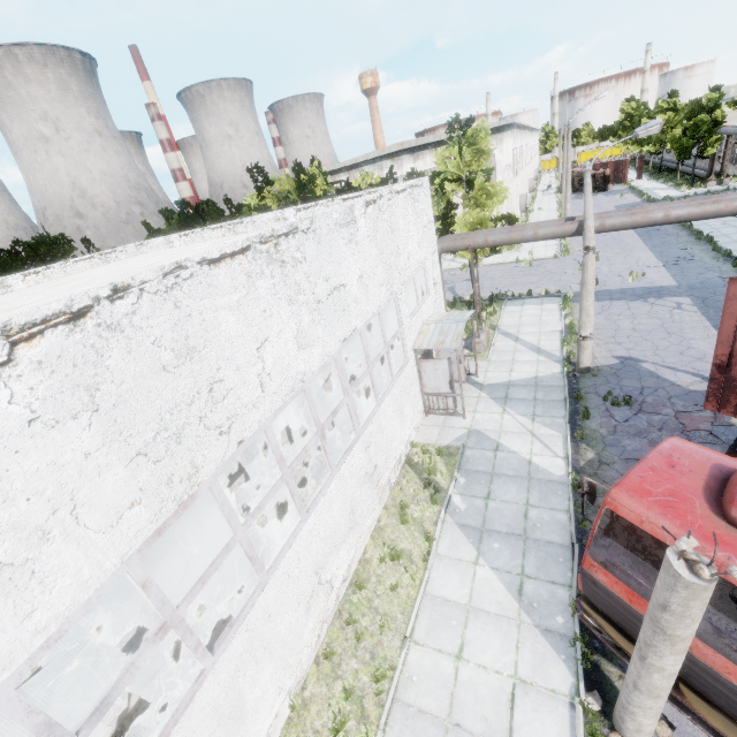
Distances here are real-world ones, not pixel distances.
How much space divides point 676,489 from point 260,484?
11.2 metres

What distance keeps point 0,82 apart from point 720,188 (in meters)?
117

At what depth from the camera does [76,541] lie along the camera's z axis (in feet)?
12.4

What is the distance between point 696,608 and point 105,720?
1038cm

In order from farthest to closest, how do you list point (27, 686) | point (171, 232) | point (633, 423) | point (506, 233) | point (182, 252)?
point (171, 232)
point (182, 252)
point (506, 233)
point (633, 423)
point (27, 686)

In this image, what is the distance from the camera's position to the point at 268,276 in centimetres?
628

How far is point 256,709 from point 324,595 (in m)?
2.18

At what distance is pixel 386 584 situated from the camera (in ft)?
27.8

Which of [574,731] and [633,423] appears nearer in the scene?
[574,731]

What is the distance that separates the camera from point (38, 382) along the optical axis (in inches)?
137

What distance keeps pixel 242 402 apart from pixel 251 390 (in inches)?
10.2

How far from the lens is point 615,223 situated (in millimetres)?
13227

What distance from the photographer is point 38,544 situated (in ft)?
11.4

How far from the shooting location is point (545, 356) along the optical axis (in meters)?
16.2

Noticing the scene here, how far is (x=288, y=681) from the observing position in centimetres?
688

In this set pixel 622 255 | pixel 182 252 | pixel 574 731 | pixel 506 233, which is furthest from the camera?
pixel 622 255

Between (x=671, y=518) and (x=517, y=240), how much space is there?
12.4 metres

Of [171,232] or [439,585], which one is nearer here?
[439,585]

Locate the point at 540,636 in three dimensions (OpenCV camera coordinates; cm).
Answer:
(334, 519, 714)

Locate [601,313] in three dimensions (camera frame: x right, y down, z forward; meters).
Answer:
(11.77, -2.76, 18.59)

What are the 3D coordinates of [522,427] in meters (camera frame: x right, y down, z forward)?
(5.19, 2.00, 12.45)

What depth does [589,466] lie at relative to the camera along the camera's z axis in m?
10.4

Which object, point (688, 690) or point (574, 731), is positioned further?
point (574, 731)
